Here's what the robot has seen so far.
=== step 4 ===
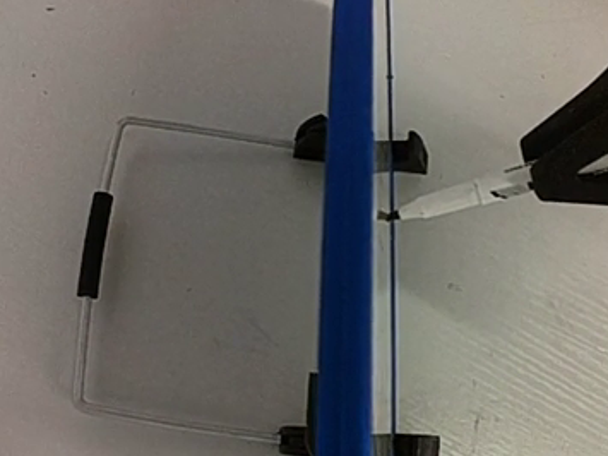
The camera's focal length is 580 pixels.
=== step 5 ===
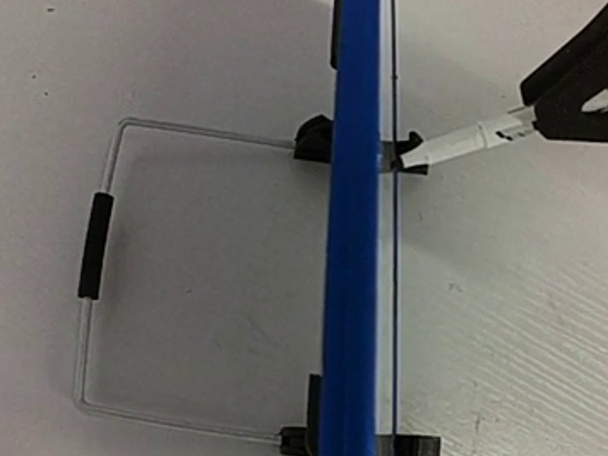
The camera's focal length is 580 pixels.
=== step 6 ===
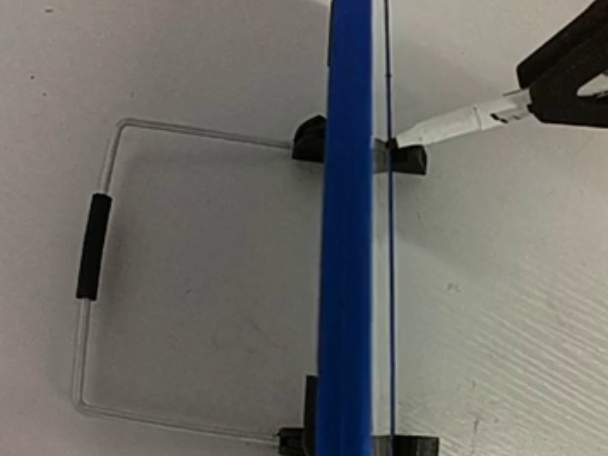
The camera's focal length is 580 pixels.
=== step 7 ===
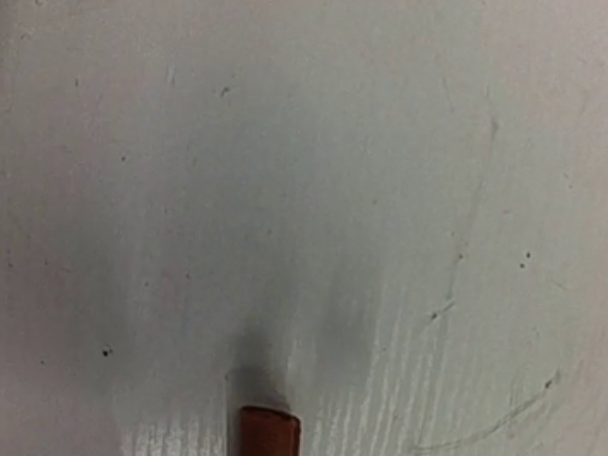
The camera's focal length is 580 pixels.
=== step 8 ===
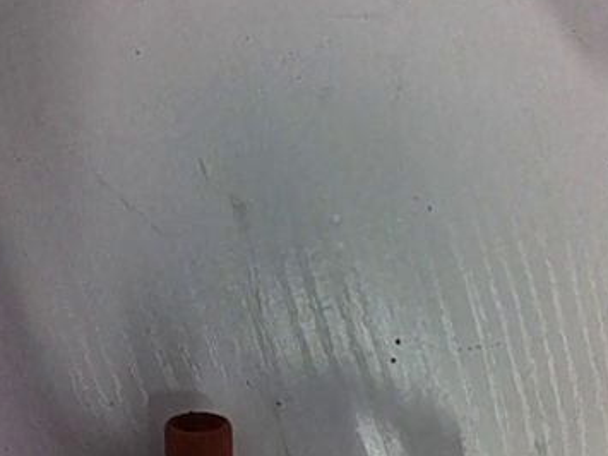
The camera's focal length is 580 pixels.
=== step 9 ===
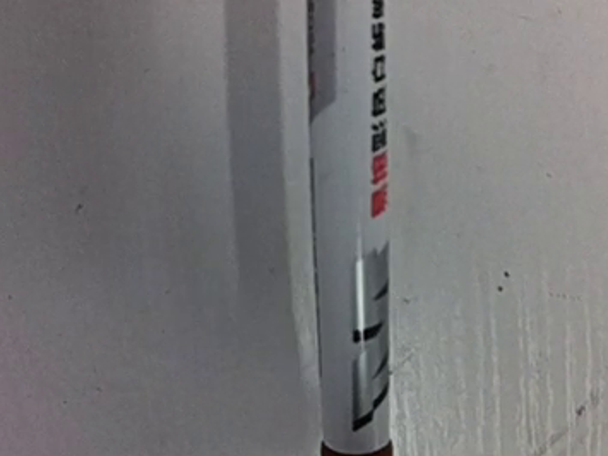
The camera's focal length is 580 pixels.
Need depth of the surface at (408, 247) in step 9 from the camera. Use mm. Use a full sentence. The scene depth at the surface at (408, 247) in step 9 is 124 mm.
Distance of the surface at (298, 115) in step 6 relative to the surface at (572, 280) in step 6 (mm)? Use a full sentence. The straight-line distance between the surface at (572, 280) in step 6 and the surface at (298, 115) in step 6 is 185 mm.
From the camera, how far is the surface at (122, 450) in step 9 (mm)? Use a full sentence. The camera sees the surface at (122, 450) in step 9 at a depth of 117 mm.
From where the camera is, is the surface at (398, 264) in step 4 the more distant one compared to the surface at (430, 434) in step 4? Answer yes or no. yes
